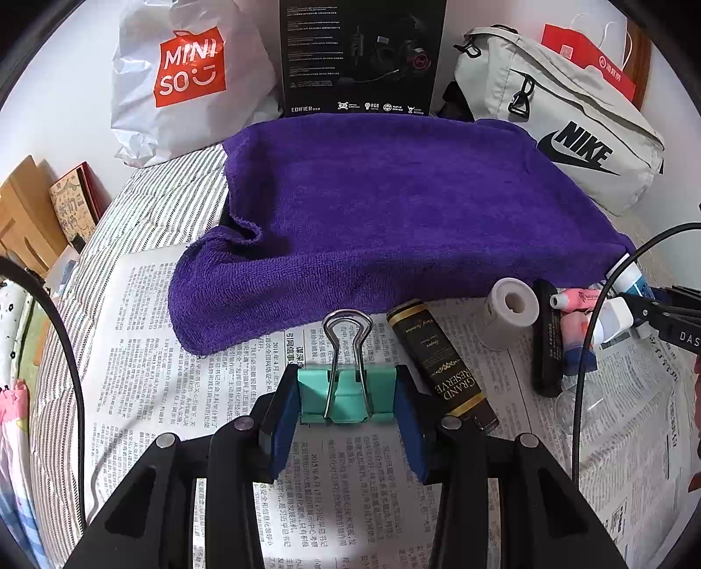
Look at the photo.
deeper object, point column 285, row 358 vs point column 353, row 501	point column 285, row 358
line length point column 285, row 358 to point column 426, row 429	8.1 cm
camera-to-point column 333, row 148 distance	23.6 cm
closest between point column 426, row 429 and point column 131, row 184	point column 426, row 429
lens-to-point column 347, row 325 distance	14.1 cm
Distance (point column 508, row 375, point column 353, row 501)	10.2 cm
